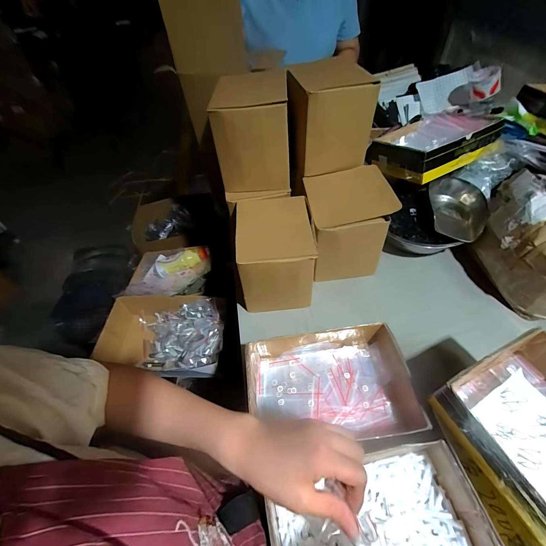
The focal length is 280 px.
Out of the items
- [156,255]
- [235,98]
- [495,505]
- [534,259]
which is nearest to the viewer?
[495,505]

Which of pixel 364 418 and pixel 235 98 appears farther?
pixel 235 98

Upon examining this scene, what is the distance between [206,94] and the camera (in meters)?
0.628

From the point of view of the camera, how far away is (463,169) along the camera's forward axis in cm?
69.3

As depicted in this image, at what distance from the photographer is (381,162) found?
0.722 metres

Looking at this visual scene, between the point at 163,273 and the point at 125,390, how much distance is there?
74.3 cm

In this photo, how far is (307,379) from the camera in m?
0.492

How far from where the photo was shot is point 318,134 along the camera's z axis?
1.798 feet

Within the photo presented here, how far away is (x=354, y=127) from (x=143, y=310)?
0.800 m

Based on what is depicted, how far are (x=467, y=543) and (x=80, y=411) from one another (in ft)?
1.563

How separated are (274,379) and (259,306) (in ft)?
0.490

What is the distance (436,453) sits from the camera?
1.322 ft

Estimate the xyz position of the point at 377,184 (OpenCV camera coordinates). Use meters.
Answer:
(0.217, -0.183, 0.590)

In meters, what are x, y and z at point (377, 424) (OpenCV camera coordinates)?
(0.164, 0.237, 0.446)

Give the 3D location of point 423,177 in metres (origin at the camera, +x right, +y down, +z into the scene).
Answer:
(0.335, -0.213, 0.633)

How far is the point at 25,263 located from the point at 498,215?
2469 millimetres

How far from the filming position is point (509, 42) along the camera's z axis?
3.147 ft

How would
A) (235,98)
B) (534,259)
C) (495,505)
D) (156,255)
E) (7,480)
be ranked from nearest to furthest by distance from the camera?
(7,480) < (495,505) < (534,259) < (235,98) < (156,255)

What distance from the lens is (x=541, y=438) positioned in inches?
13.88

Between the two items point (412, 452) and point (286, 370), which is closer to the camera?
point (412, 452)

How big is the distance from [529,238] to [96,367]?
2.318 ft

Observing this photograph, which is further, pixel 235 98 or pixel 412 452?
pixel 235 98

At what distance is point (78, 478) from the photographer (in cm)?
19.6
